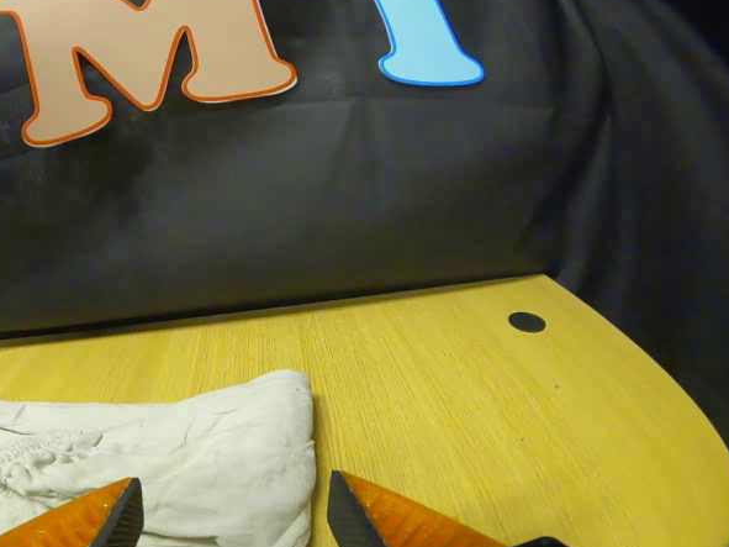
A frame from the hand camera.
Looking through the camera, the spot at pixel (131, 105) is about 13.0 inches away.
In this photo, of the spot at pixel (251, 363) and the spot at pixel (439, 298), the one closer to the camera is the spot at pixel (251, 363).
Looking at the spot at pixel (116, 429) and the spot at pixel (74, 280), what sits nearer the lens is the spot at pixel (116, 429).
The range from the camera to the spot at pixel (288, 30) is 14.3 inches.
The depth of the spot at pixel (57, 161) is 12.4 inches.
